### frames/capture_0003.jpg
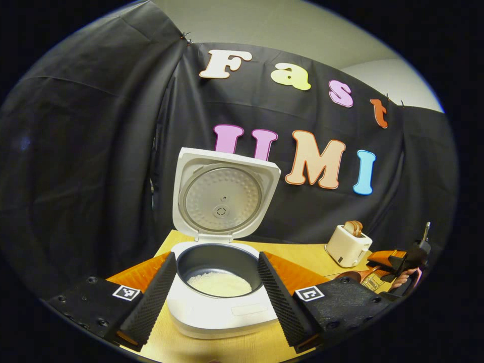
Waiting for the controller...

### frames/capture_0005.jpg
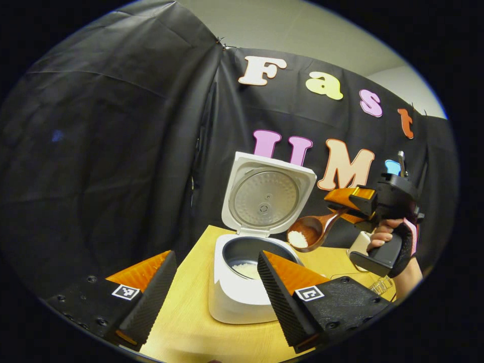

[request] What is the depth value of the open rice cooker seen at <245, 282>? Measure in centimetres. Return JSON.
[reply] {"value_cm": 22.1}
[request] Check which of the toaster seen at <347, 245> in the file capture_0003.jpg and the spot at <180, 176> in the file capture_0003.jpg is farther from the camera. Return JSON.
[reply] {"value": "toaster seen at <347, 245> in the file capture_0003.jpg"}
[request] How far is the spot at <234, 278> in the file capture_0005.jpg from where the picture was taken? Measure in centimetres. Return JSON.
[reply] {"value_cm": 24.5}
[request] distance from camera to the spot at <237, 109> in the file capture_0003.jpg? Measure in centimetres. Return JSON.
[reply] {"value_cm": 72.3}
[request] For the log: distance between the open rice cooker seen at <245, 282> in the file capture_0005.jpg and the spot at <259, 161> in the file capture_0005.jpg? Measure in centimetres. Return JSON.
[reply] {"value_cm": 28.0}
